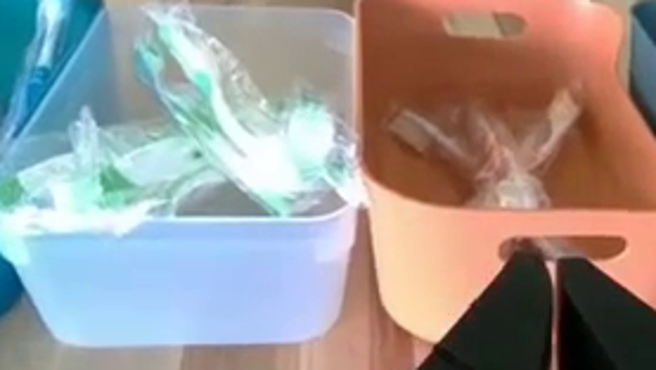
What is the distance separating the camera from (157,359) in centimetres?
30.7

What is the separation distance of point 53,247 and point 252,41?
0.180 m

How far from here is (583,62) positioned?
1.361ft

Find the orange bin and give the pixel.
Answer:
(512, 176)

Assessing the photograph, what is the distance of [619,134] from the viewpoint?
0.377 m

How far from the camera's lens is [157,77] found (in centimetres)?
37.8

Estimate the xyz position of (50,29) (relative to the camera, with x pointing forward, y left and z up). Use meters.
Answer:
(0.409, 0.133, 0.077)

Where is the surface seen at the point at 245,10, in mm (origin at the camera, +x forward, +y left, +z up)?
(413, 41, 91)

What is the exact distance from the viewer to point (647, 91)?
0.372 m

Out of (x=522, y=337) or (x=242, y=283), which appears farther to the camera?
(x=242, y=283)

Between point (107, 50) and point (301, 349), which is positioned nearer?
point (301, 349)

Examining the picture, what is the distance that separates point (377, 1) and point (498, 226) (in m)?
0.190

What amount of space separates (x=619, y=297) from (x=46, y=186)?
0.232 metres

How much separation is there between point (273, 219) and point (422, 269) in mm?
54

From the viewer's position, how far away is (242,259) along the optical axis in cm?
28.0

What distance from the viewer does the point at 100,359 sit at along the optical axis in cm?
30.7

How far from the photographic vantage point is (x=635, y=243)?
0.249 metres

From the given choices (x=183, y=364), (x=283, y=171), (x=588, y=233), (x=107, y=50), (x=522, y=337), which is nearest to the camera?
(x=522, y=337)
